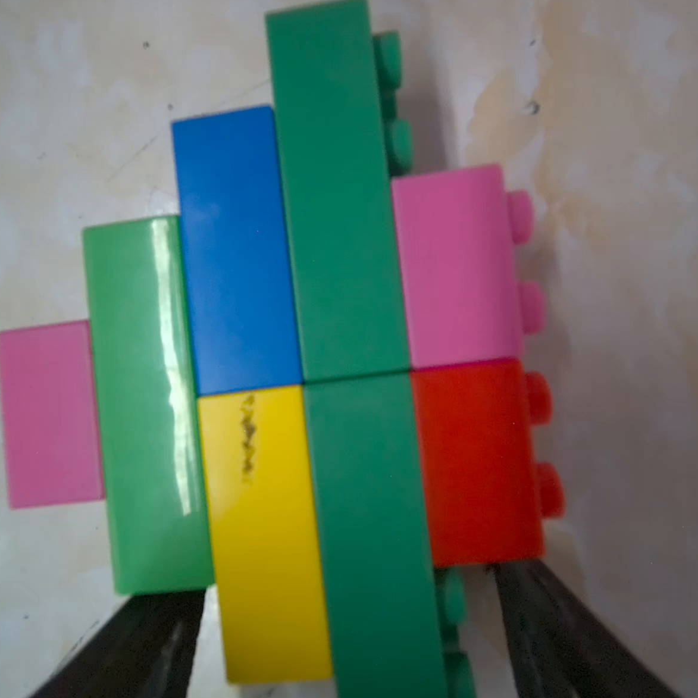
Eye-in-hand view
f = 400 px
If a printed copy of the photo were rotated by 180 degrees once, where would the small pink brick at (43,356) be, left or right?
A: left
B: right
B
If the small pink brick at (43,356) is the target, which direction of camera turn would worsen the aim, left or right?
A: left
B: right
B
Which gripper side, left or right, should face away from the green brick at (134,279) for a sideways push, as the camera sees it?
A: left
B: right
B
